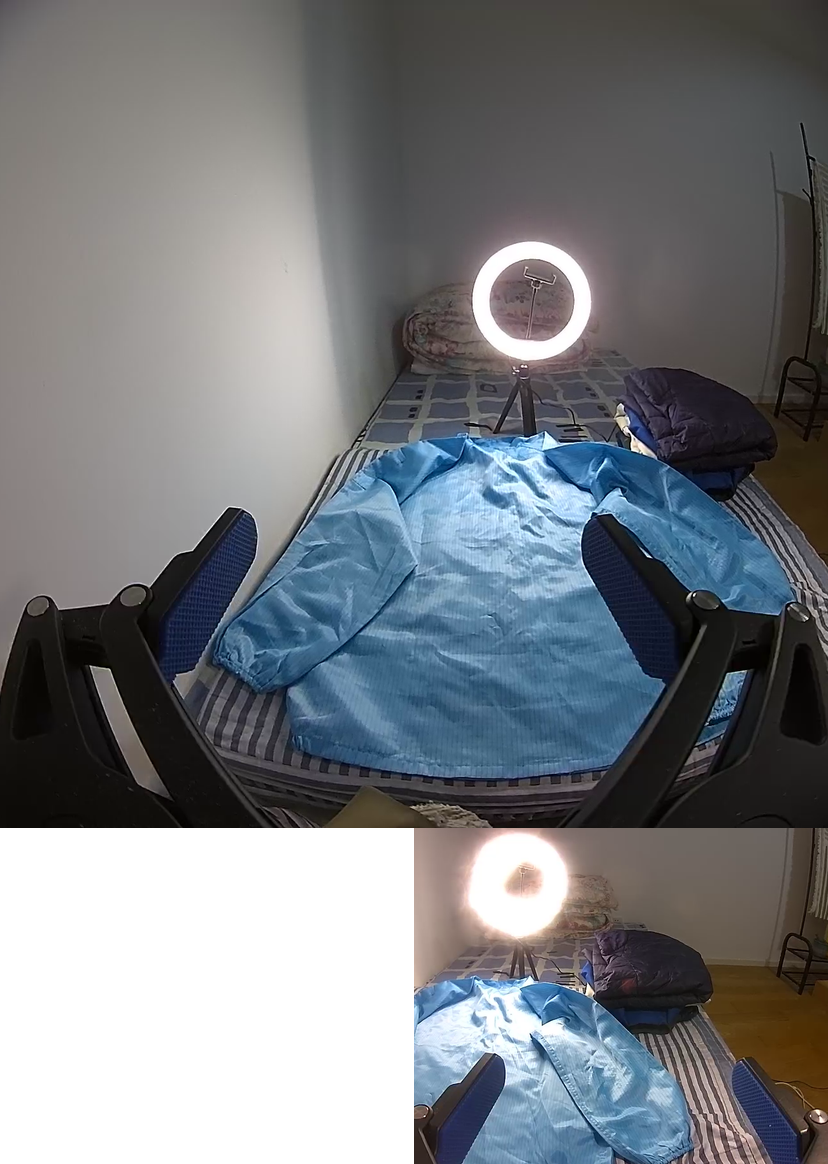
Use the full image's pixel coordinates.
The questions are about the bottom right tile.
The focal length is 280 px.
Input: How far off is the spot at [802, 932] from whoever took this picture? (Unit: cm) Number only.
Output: 213.6
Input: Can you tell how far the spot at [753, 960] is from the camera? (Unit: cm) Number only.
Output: 238.7
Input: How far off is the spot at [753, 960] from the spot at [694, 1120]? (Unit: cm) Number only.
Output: 231.4
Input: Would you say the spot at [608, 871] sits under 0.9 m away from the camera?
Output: no
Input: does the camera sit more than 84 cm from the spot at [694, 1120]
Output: no
